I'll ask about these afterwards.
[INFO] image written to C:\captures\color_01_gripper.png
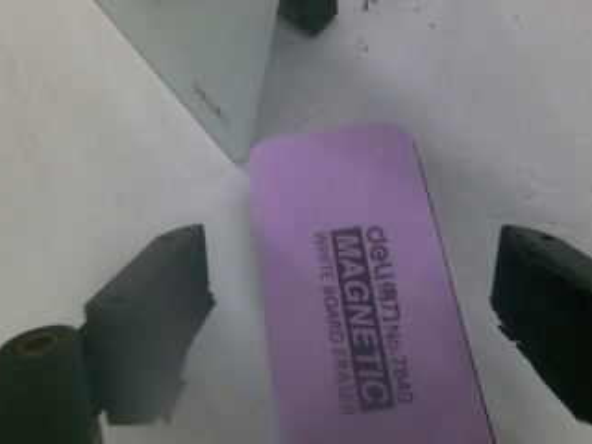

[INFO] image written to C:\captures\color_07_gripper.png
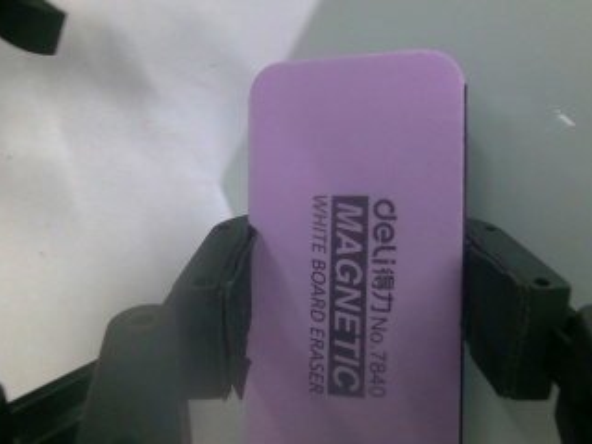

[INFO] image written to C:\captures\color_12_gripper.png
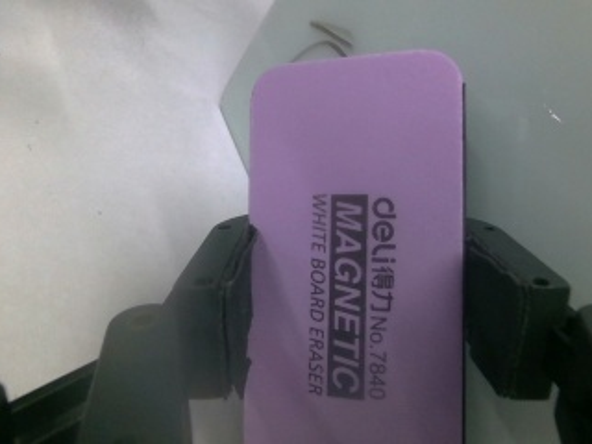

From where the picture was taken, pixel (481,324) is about 2.9 in away.
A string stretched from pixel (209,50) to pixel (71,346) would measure 6.7 in.
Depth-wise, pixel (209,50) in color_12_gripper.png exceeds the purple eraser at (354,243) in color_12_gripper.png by 5.9 in.
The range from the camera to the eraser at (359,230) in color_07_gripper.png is 3.1 in.
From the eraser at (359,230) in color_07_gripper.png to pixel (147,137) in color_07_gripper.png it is 6.9 in.
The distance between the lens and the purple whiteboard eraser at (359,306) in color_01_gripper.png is 4.1 in.
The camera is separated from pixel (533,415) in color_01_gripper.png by 4.6 in.
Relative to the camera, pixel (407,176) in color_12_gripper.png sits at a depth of 3.1 in.
